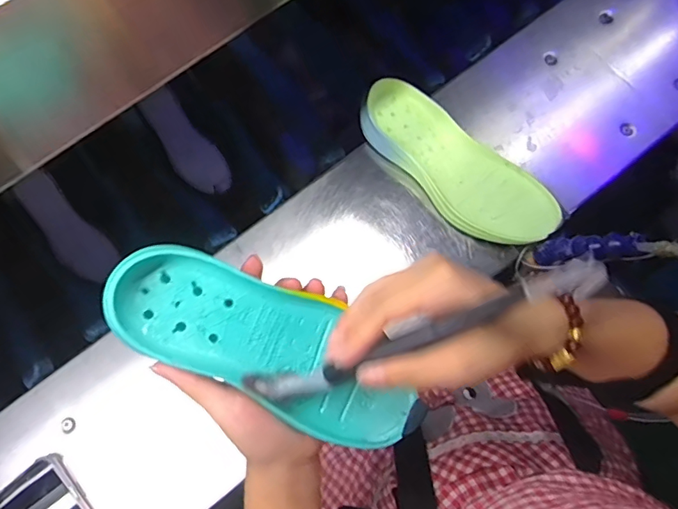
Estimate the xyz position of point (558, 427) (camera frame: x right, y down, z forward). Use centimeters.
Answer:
(20.6, 16.3, 45.5)

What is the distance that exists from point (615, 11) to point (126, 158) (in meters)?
0.720

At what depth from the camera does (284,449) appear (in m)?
0.312

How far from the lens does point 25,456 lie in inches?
21.79

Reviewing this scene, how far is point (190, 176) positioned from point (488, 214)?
1.323 ft

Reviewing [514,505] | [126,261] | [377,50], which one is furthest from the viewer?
[377,50]

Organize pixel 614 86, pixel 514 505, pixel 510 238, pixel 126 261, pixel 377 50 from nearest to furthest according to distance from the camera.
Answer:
pixel 126 261 → pixel 514 505 → pixel 510 238 → pixel 614 86 → pixel 377 50

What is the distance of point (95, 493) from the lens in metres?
0.552

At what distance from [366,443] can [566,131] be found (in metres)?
0.526

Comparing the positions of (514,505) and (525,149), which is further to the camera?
(525,149)

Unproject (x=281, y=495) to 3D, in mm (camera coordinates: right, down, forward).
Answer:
(-37, 158, 315)

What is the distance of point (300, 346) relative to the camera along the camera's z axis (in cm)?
31.9

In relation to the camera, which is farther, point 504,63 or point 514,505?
point 504,63

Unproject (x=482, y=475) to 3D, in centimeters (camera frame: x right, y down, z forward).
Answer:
(12.4, 19.1, 41.6)

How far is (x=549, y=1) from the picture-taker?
0.736 meters

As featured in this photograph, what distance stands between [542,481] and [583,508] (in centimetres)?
5.7

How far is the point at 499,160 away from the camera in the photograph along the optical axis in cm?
60.8

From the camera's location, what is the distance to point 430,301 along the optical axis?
255mm

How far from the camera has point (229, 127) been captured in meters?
0.692

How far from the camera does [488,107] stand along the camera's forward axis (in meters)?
0.648

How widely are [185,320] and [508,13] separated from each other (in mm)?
699

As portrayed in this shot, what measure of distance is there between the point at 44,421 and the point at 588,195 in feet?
2.357

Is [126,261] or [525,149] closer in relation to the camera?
[126,261]
